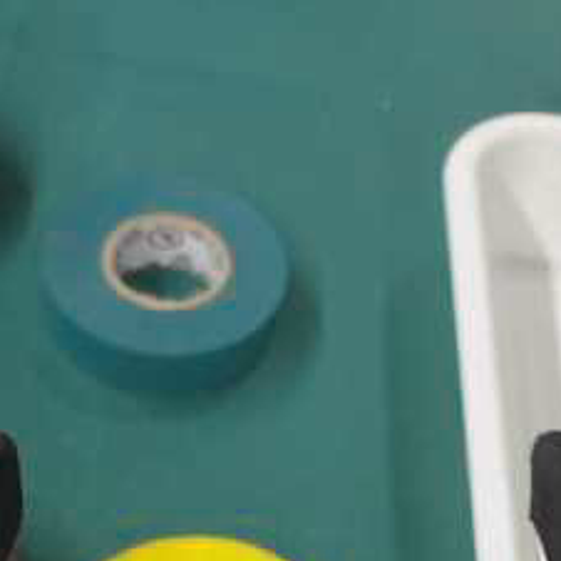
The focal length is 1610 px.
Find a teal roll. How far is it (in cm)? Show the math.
Pixel: (162, 276)
Opposite edges: (40, 276), (285, 295)
Apparent span = √((285 − 40)² + (295 − 276)²) = 246 px
Real span ≈ 6.9 cm
Distance from the camera = focal length × real span ÷ apparent span = 1610 × 6.9 ÷ 246 = 45.2 cm
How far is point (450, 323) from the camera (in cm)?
48.9
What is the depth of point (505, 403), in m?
0.428
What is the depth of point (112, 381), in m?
0.453
